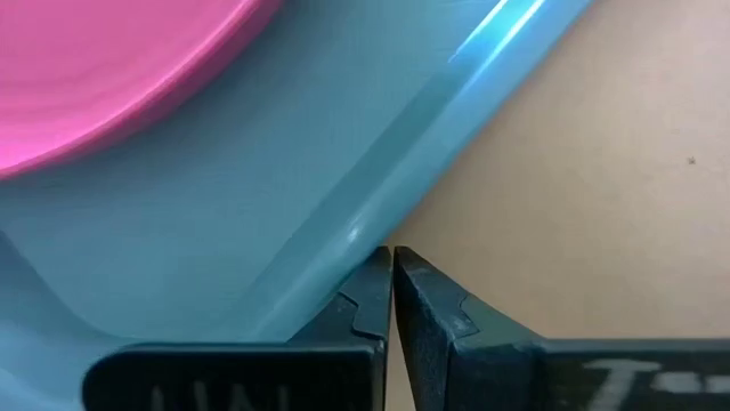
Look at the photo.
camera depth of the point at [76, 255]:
12.9 centimeters.
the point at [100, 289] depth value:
12.8 centimeters.
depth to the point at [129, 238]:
12.7 centimeters.
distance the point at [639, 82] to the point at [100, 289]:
18.5 centimeters.
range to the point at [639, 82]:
10.8 centimeters.
